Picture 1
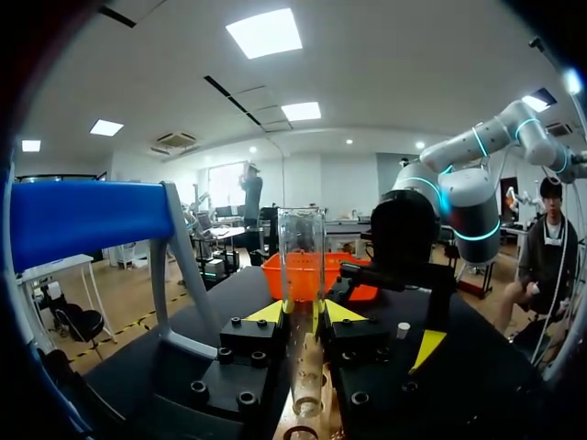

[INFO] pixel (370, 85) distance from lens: 6 ft
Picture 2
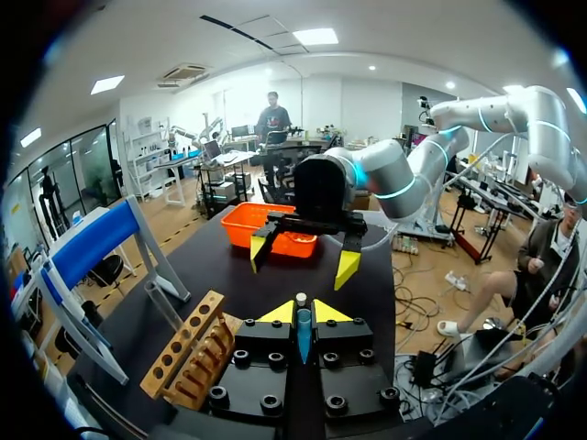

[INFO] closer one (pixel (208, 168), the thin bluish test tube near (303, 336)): the thin bluish test tube near (303, 336)
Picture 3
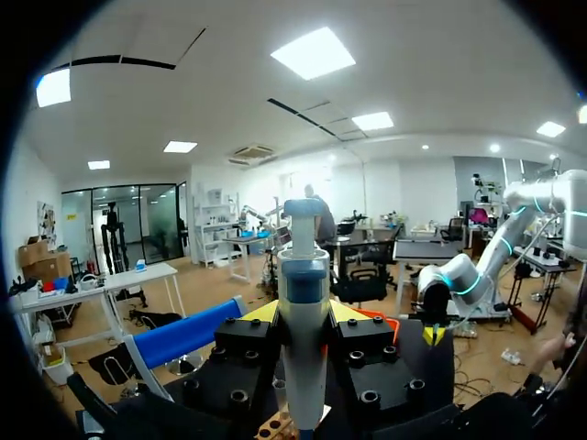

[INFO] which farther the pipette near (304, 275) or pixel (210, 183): pixel (210, 183)
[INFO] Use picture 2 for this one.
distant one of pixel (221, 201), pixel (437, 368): pixel (221, 201)
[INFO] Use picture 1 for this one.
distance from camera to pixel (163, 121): 7 ft
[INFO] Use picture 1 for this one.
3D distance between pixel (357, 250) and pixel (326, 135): 8 ft
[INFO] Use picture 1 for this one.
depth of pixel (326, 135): 12 ft
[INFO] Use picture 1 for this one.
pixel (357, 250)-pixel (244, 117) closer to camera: pixel (244, 117)
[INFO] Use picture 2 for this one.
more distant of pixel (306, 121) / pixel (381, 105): pixel (306, 121)
